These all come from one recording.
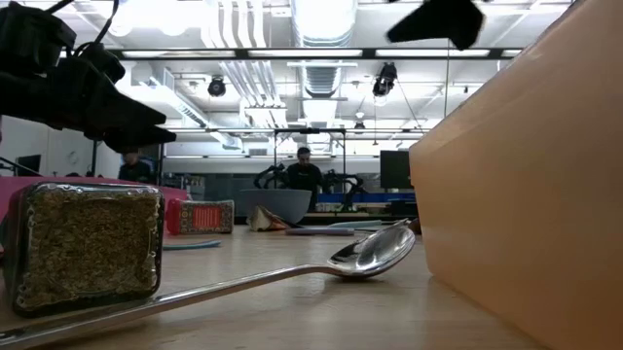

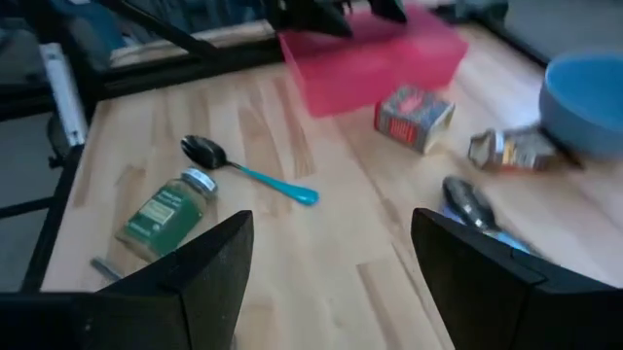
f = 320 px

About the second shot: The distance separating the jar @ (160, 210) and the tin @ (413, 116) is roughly 31.1 cm.
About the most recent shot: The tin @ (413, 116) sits 39.2 cm from the camera.
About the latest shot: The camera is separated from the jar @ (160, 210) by 32.4 cm.
